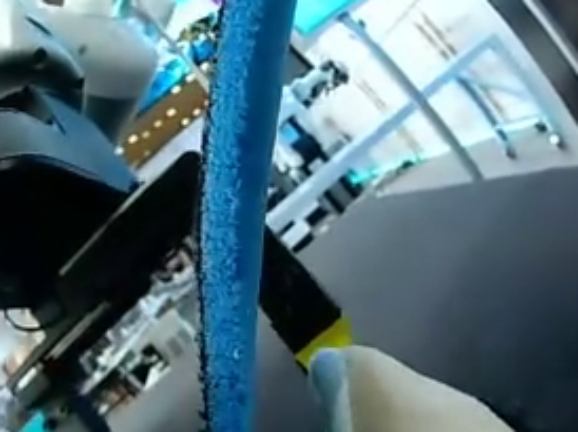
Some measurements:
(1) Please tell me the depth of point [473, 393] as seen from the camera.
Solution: 21.7 centimetres
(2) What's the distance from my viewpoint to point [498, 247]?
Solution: 33.9 centimetres
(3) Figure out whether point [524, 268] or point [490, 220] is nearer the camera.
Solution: Point [524, 268]
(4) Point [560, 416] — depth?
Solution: 15.8 centimetres
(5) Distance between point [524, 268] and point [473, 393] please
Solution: 11.1 centimetres
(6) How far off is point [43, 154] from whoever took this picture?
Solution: 11.4 centimetres
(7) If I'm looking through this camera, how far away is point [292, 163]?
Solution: 321.5 centimetres
